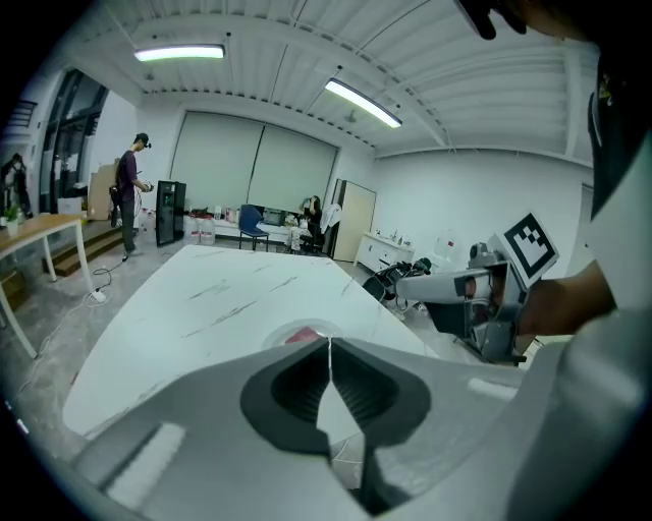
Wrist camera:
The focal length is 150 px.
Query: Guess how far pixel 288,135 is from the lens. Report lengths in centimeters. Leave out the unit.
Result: 292.2
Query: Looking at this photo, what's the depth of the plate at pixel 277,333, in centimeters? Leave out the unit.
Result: 29.3
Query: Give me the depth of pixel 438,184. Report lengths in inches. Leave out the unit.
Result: 89.0
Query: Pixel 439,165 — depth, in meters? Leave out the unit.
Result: 2.202
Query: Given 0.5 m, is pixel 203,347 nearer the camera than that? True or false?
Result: true
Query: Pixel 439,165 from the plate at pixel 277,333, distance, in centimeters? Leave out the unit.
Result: 347.0
